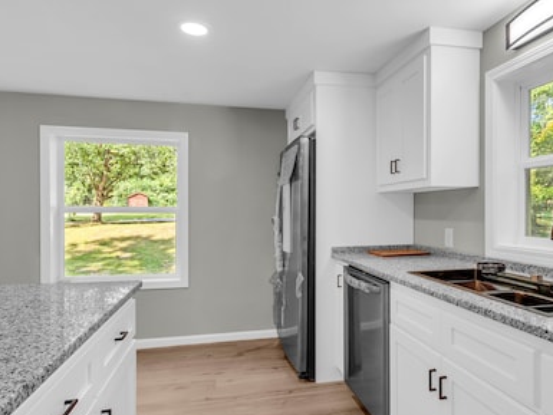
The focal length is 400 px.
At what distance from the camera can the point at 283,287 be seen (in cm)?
326

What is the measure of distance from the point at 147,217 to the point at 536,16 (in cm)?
332

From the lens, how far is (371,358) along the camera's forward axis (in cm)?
220

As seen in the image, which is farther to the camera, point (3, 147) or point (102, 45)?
point (3, 147)

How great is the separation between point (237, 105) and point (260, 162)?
1.90 ft

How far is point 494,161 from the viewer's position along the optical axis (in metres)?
2.16

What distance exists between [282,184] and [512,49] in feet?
5.92

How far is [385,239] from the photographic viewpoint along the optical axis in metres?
2.98

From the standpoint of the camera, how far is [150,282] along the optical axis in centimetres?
377

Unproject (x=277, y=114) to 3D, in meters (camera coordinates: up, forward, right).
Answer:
(0.91, 3.95, 0.03)

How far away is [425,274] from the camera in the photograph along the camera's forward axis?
199 cm

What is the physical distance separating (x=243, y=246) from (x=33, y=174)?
1906mm

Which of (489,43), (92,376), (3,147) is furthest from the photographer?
(3,147)

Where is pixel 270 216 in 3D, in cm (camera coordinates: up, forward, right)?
(-9, 393, -4)

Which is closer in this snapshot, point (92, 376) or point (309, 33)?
point (92, 376)

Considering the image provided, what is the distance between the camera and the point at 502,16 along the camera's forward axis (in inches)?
83.1

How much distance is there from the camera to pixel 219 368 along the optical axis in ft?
10.4

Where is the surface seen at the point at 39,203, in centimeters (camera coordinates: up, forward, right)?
(3, 363, -203)

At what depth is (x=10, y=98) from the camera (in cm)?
360

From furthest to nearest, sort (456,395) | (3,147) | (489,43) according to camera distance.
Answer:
(3,147), (489,43), (456,395)

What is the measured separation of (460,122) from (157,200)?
2726mm

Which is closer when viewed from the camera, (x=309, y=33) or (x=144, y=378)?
(x=309, y=33)

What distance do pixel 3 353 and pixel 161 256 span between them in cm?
293
